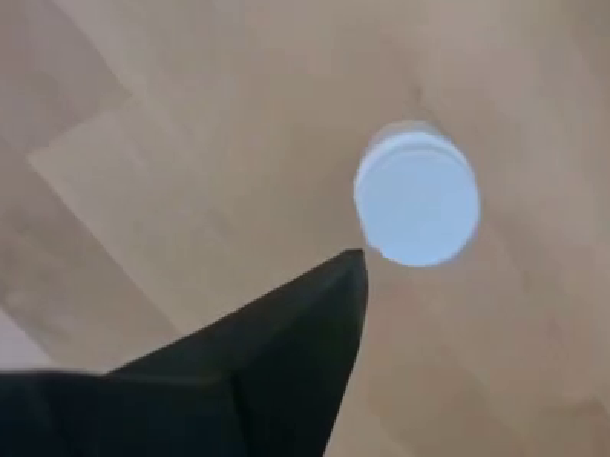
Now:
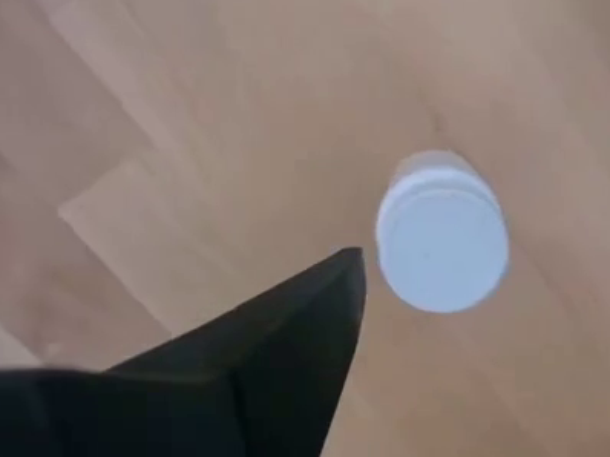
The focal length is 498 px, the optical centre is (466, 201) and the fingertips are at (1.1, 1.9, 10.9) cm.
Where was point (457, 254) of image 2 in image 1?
[431, 211]
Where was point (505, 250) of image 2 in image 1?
[476, 210]
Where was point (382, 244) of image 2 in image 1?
[362, 200]
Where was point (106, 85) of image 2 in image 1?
[84, 33]
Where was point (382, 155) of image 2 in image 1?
[363, 123]
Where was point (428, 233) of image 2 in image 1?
[405, 191]
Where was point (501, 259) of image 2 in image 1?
[472, 219]
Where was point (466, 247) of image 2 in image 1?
[440, 205]
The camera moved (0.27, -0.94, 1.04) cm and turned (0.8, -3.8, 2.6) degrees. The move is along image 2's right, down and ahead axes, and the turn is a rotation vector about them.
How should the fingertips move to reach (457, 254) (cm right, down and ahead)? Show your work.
Same point in image 1: (431, 211)
Lens distortion: small
Corrected for the turn = (431, 211) rotated by (-0.8, 3.8, -2.6) degrees = (465, 219)
Shift in y = 219 - 254 = -35 px
Pixels from centre = 219 - 201 = 18 px
Depth = (focal length × move down - pixels from centre × move ahead) / shift = (498 × (-0.94) - 18 × 1.04) / (-35) = (-468.12 - 18.72) / (-35) = -486.84 / (-35) = 13.9 cm
Right of the camera = (x - centre x) × depth / focal length = (457 - 466) × 13.9 / 498 = -0.3 cm
Down from the camera = (y - centre y) × depth / focal length = (254 - 201) × 13.9 / 498 = 1.5 cm
From the fingertips = (right, down, depth) - fingertips = (-0.3, 1.5, 13.9) - (1.1, 1.9, 10.9) = (-1.4, -0.4, 3.0) cm
Is that point where the fingertips would close? no
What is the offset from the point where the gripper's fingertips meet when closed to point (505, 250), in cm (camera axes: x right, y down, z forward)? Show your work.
Same point in image 1: (476, 210)
Lens distortion: small
Corrected for the turn = (476, 210) rotated by (-0.8, 3.8, -2.6) degrees = (510, 216)
Shift in y = 216 - 250 = -34 px
Pixels from centre = 216 - 201 = 15 px
Depth = (focal length × move down - pixels from centre × move ahead) / shift = (498 × (-0.94) - 15 × 1.04) / (-34) = (-468.12 - 15.6) / (-34) = -483.72 / (-34) = 14.2 cm
Right of the camera = (x - centre x) × depth / focal length = (505 - 466) × 14.2 / 498 = 1.1 cm
Down from the camera = (y - centre y) × depth / focal length = (250 - 201) × 14.2 / 498 = 1.4 cm
From the fingertips = (right, down, depth) - fingertips = (1.1, 1.4, 14.2) - (1.1, 1.9, 10.9) = (0.0, -0.5, 3.3) cm
Is that point where the fingertips would close? no
